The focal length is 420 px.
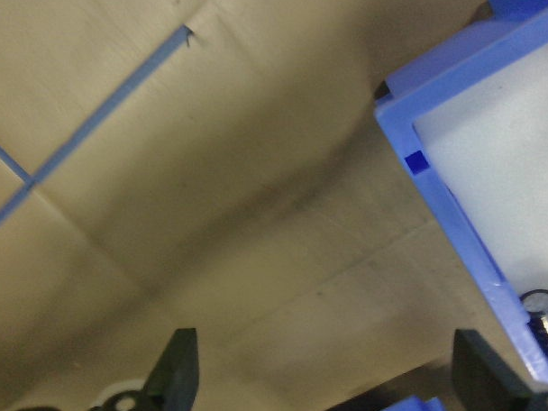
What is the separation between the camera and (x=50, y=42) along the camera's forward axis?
0.333 meters

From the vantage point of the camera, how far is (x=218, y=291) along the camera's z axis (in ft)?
1.341

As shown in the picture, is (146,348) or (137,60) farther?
(146,348)

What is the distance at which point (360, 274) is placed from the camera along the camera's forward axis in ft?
1.249

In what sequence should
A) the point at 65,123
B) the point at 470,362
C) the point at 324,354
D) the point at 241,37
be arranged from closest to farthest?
1. the point at 470,362
2. the point at 241,37
3. the point at 65,123
4. the point at 324,354

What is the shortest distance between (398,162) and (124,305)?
305 mm

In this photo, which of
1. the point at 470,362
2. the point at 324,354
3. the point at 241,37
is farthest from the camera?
the point at 324,354

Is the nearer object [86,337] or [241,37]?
[241,37]

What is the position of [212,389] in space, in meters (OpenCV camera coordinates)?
(-0.068, 0.203, 0.462)

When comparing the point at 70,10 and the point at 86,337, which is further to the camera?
the point at 86,337

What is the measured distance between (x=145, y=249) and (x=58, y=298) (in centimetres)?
12.3

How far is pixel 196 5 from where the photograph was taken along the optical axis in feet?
1.008

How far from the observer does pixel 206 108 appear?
33.8cm

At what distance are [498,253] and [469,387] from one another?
245 mm

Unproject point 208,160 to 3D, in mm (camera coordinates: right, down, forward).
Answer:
(-55, -38, 356)

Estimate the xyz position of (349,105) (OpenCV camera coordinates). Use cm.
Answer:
(5.8, -7.7, 32.1)

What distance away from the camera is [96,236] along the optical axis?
1.319 feet

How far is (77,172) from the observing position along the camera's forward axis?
37.7 centimetres

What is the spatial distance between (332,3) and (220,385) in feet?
1.281

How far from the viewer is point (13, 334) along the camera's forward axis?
18.47 inches

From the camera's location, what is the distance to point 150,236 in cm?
39.4

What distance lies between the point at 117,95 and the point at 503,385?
0.331 m

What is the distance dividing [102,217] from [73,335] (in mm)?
157
